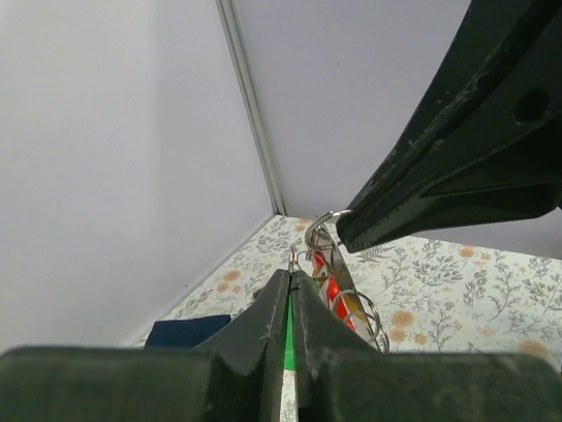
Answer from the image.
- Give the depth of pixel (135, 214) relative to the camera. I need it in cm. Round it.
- Somewhere near 81 cm.
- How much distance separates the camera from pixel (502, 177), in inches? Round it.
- 5 in, roughly.
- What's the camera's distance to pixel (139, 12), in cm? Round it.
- 76 cm, roughly.
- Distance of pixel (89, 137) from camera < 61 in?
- Yes.
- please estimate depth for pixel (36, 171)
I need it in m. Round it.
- Looks like 0.65 m.
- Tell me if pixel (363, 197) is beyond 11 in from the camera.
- No.
